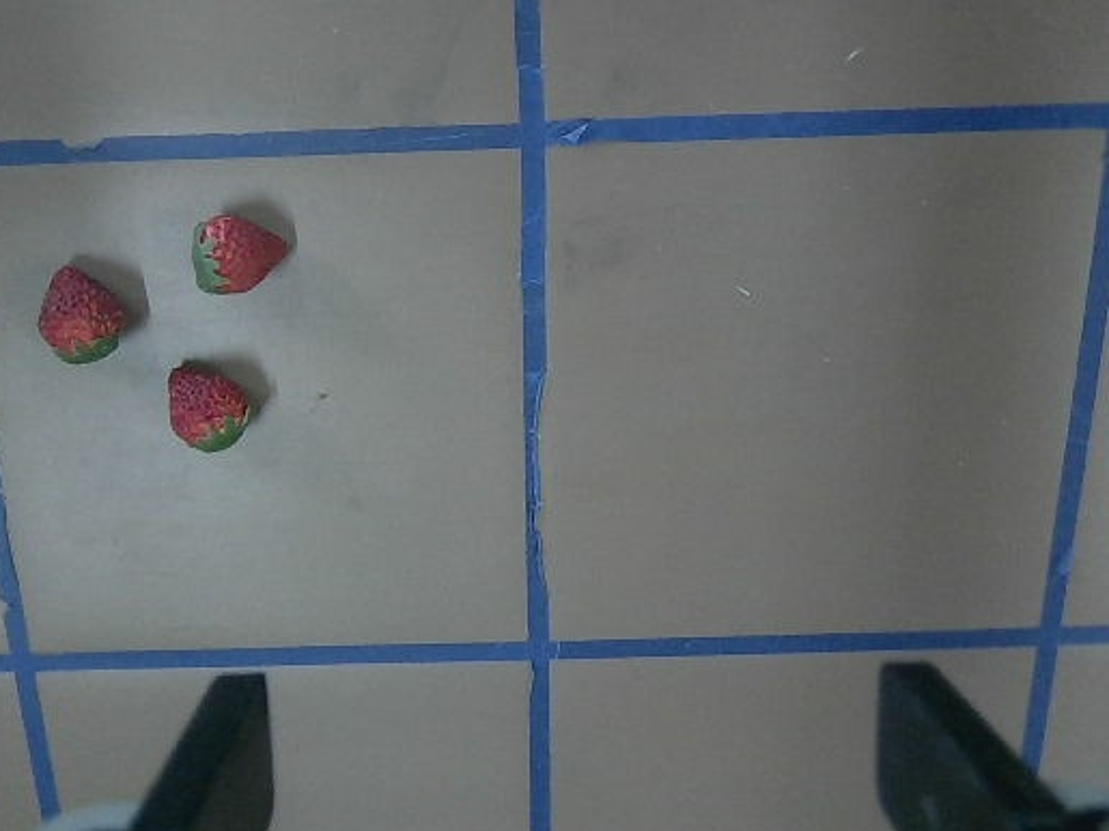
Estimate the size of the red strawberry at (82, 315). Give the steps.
Actual span ≈ 3.3 cm
Opposite edges: (61, 358), (99, 283)
Span in pixels = √((99 - 61)² + (358 - 283)²) = 84 px
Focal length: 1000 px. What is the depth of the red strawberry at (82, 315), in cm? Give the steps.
Distance = focal length · actual span / span in pixels = 1000 · 3.3 / 84 = 39.3 cm
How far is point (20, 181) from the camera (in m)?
0.407
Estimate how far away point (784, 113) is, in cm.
39.7
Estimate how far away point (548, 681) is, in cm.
47.0
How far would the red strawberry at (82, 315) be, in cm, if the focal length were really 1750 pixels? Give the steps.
Distance = focal length · actual span / span in pixels = 1750 · 3.3 / 84 = 68.8 cm
